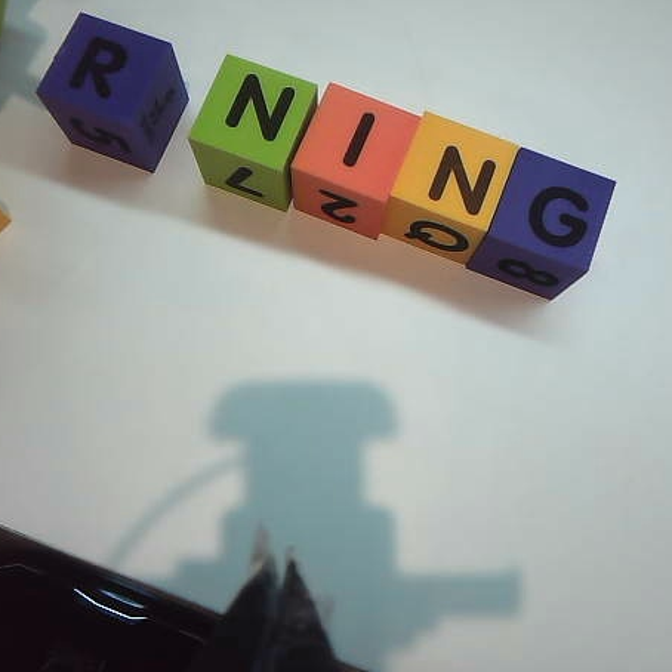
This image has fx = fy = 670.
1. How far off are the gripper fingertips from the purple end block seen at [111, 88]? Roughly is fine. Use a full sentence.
The straight-line distance between the gripper tips and the purple end block seen at [111, 88] is 30 cm.
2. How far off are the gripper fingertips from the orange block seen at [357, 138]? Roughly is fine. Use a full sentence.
The straight-line distance between the gripper tips and the orange block seen at [357, 138] is 27 cm.
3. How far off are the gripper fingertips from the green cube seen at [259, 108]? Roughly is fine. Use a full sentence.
The straight-line distance between the gripper tips and the green cube seen at [259, 108] is 28 cm.
